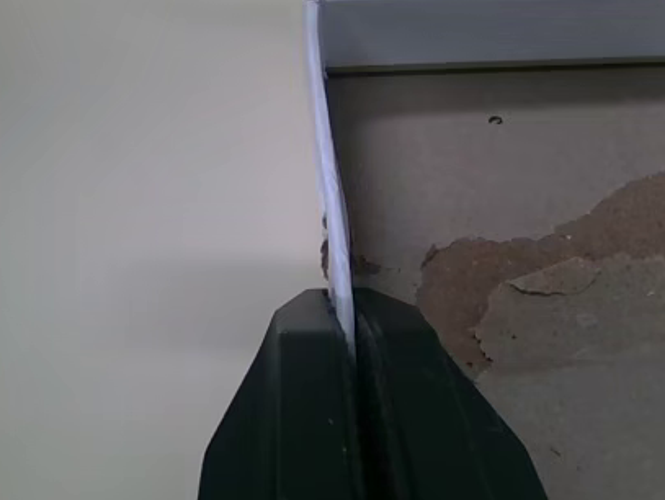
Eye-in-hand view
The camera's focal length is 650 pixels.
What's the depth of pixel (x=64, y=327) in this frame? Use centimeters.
12.1 cm
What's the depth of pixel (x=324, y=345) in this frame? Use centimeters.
7.3 cm
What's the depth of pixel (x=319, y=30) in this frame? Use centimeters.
11.5 cm
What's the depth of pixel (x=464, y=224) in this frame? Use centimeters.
11.6 cm
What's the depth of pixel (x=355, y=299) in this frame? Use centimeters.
8.5 cm
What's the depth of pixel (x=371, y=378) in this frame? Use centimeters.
7.0 cm
